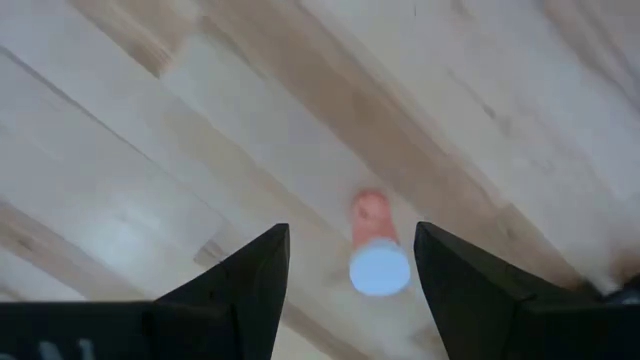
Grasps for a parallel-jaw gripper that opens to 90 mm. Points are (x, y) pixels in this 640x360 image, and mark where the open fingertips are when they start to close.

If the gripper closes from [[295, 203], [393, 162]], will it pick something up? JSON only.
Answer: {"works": false, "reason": "misses"}

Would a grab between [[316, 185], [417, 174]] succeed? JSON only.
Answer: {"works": false, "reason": "misses"}

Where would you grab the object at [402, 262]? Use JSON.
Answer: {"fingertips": [[328, 241], [421, 228]]}

